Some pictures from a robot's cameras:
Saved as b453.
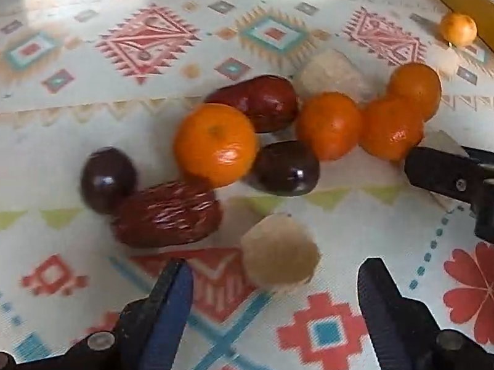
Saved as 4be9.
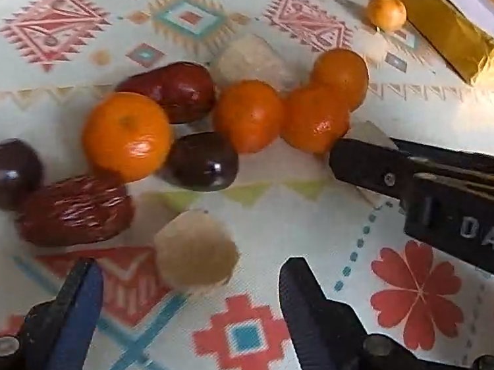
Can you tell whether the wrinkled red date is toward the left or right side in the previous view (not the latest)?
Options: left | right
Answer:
left
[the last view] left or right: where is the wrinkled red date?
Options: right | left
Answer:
left
